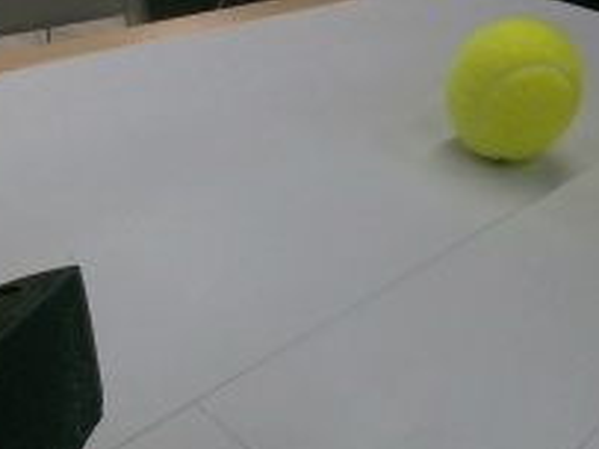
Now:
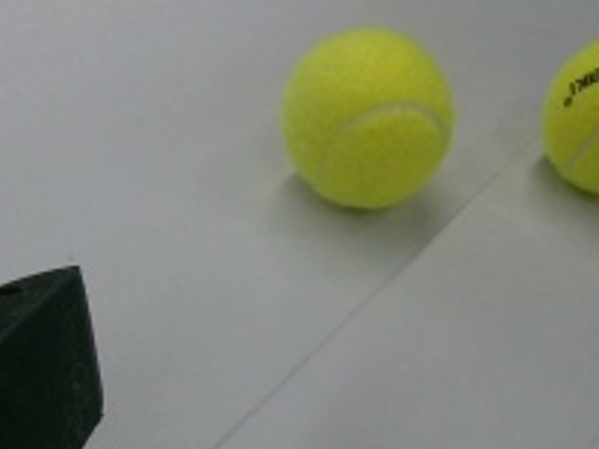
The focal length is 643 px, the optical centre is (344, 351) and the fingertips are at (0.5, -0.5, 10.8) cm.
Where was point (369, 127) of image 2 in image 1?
[518, 78]
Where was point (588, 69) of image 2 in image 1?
out of view
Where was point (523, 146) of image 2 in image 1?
out of view
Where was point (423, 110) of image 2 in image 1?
[560, 70]
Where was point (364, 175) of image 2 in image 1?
[511, 120]
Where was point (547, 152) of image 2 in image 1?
out of view
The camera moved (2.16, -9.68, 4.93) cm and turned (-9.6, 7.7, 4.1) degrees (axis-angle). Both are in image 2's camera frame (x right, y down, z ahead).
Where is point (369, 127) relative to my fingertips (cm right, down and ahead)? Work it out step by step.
In image 1: (518, 78)
Lens distortion: small
Corrected for the turn = (518, 78) rotated by (9.6, -7.7, -4.1) degrees = (414, -61)
Shift in y = -61 − 127 = -188 px
Pixels from centre = -61 − 351 = -412 px
Depth = (focal length × move down − pixels from centre × move ahead) / shift = (643 × (-9.68) − (-412) × 4.93) / (-188) = (-6224.24 − (-2031.16)) / (-188) = -4193.08 / (-188) = 22.3 cm
Right of the camera = (x − centre x) × depth / focal length = (369 − 344) × 22.3 / 643 = 0.9 cm
Down from the camera = (y − centre y) × depth / focal length = (127 − 351) × 22.3 / 643 = -7.8 cm
Offset = (right, down, depth) − fingertips = (0.9, -7.8, 22.3) − (0.5, -0.5, 10.8) = (0.4, -7.3, 11.5) cm
Between the fingers? no
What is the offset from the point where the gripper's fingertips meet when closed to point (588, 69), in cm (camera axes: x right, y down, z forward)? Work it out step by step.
In image 1: out of view, so can't triangulate
Depth ≈ 25.6 cm
Right of the camera = (x − centre x) × depth / focal length = (588 − 344) × 25.6 / 643 = 9.7 cm
Down from the camera = (y − centre y) × depth / focal length = (69 − 351) × 25.6 / 643 = -11.2 cm
Offset = (right, down, depth) − fingertips = (9.7, -11.2, 25.6) − (0.5, -0.5, 10.8) = (9.2, -10.7, 14.8) cm
Between the fingers? no
